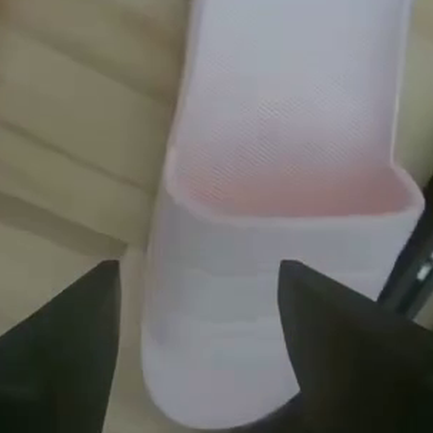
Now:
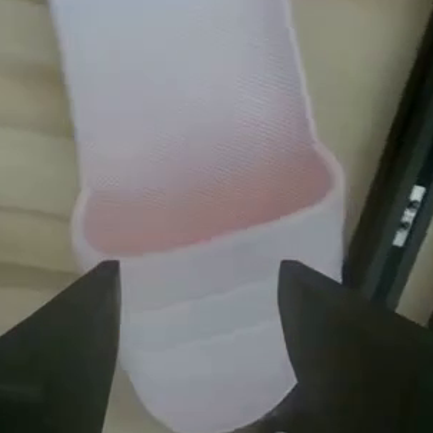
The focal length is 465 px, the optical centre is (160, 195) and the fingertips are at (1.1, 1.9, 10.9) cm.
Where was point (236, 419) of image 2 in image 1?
[235, 417]
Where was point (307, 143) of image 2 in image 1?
[382, 157]
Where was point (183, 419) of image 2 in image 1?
[184, 407]
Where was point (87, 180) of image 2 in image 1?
[179, 142]
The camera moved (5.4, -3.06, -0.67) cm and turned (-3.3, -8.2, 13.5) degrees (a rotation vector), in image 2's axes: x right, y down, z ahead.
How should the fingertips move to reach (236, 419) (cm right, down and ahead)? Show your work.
Same point in image 1: (235, 417)
Lens distortion: small
With the camera's turn undone = (235, 417) rotated by (3.3, 8.2, -13.5) degrees = (350, 362)
Parallax in x = 350 - 236 = 114 px
Pixels from centre = 350 - 160 = 190 px
Depth = (focal length * move right - pixels from centre * move ahead) / parallax = (465 * 5.4 - 190 * (-0.67)) / 114 = (2511 - (-127.3)) / 114 = 2638.3 / 114 = 23.1 cm
Right of the camera = (x - centre x) * depth / focal length = (236 - 160) * 23.1 / 465 = 3.8 cm
Down from the camera = (y - centre y) * depth / focal length = (419 - 195) * 23.1 / 465 = 11.1 cm
Offset = (right, down, depth) - fingertips = (3.8, 11.1, 23.1) - (1.1, 1.9, 10.9) = (2.7, 9.2, 12.2) cm
If I closed now, would that point be between the fingertips? no
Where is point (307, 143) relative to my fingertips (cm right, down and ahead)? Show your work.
Same point in image 1: (382, 157)
Lens distortion: small
With the camera's turn undone = (382, 157) rotated by (3.3, 8.2, -13.5) degrees = (452, 62)
Parallax in x = 452 - 307 = 145 px
Pixels from centre = 452 - 160 = 292 px
Depth = (focal length * move right - pixels from centre * move ahead) / parallax = (465 * 5.4 - 292 * (-0.67)) / 145 = (2511 - (-195.64)) / 145 = 2706.64 / 145 = 18.7 cm
Right of the camera = (x - centre x) * depth / focal length = (307 - 160) * 18.7 / 465 = 5.9 cm
Down from the camera = (y - centre y) * depth / focal length = (143 - 195) * 18.7 / 465 = -2.1 cm
Offset = (right, down, depth) - fingertips = (5.9, -2.1, 18.7) - (1.1, 1.9, 10.9) = (4.8, -4.0, 7.8) cm
If I closed now, would that point be between the fingertips? no
